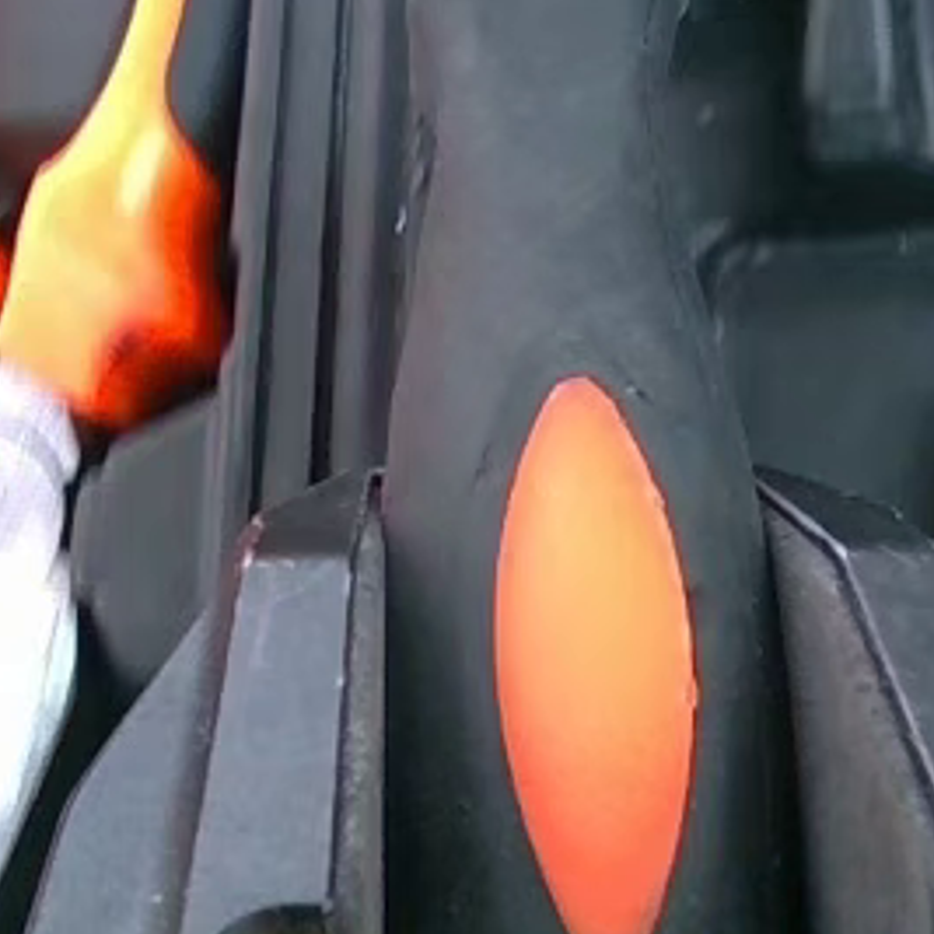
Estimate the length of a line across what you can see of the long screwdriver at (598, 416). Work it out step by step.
Physical size ≈ 2.0 cm
Endpoints: (392, 418), (732, 416)
Size in pixels = sqrt((732 - 392)^2 + (418 - 416)^2) = 340 px
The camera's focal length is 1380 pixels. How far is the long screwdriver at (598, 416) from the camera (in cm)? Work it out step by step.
Distance = focal length * physical size / size in pixels = 1380 * 2.0 / 340 = 8.1 cm
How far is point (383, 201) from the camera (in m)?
0.119
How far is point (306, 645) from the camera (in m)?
0.070
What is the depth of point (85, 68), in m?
0.139
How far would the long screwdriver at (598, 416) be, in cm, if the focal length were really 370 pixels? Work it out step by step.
Distance = focal length * physical size / size in pixels = 370 * 2.0 / 340 = 2.2 cm
